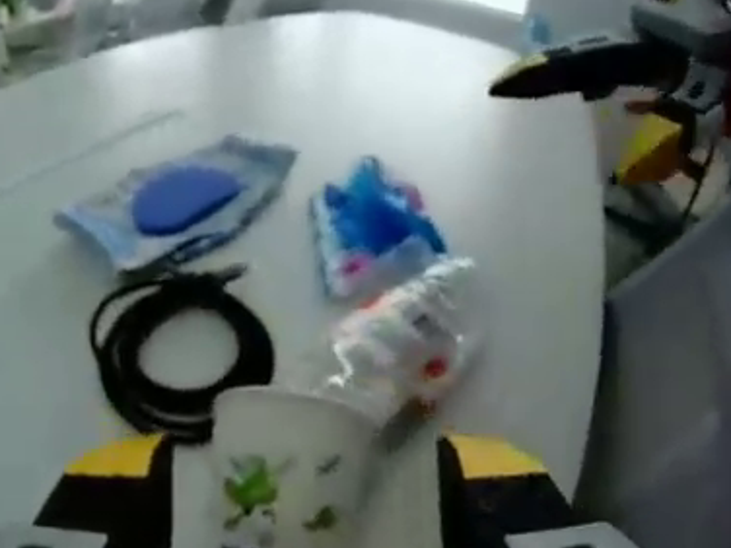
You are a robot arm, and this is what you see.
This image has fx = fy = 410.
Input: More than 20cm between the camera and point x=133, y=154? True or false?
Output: True.
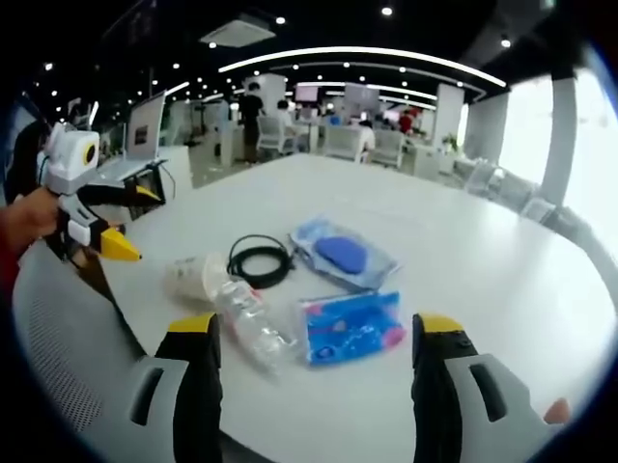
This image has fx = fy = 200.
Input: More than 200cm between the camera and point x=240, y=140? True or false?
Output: True.
